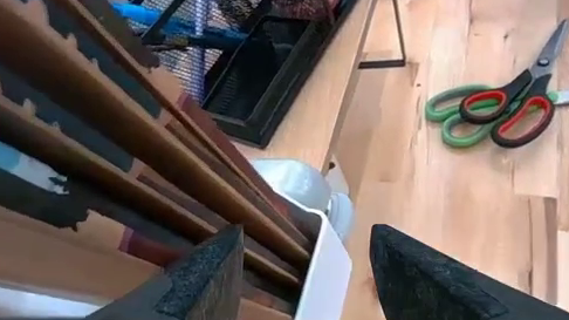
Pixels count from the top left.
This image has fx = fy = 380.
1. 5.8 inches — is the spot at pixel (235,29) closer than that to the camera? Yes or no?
no
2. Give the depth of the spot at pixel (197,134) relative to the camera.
4.0 inches
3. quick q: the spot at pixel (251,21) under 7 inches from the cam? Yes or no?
no
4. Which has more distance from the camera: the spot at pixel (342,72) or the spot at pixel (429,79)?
the spot at pixel (429,79)
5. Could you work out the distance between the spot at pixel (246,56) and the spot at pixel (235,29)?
1.1 inches
